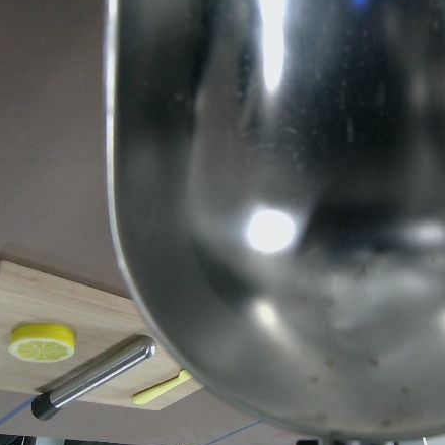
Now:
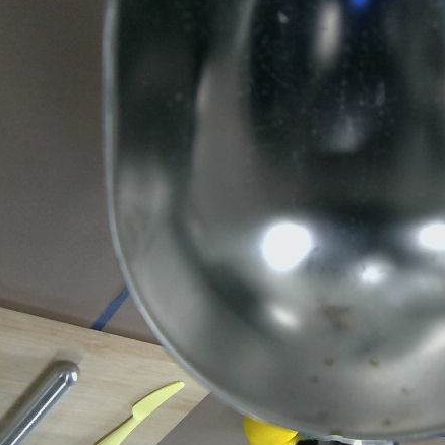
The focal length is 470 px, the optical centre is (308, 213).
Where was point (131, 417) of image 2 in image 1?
[176, 377]
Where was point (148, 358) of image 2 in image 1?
hidden
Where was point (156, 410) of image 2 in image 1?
hidden
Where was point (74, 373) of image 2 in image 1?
[153, 347]
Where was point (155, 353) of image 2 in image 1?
hidden
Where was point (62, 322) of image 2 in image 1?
hidden
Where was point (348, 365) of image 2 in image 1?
moved
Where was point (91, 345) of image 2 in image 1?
hidden
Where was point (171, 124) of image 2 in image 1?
moved
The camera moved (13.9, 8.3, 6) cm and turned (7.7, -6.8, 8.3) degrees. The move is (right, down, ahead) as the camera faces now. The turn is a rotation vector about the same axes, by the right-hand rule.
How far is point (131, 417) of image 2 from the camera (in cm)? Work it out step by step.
Match in image 1: (176, 377)
Lens distortion: small
Without the rotation = (176, 377) rotated by (-7.7, 6.8, -8.3) degrees = (259, 461)
Disparity in x = 259 - 131 = 128 px
Pixels from centre = 259 - 308 = -49 px
Depth = (focal length · move right - pixels from centre · move ahead) / disparity = (470 · 13.9 - (-49) · 6) / 128 = (6533 - (-294)) / 128 = 6827 / 128 = 53.3 cm
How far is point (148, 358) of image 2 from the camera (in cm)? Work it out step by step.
Match in image 1: hidden, so can't triangulate
Estimated depth ≈ 47.3 cm
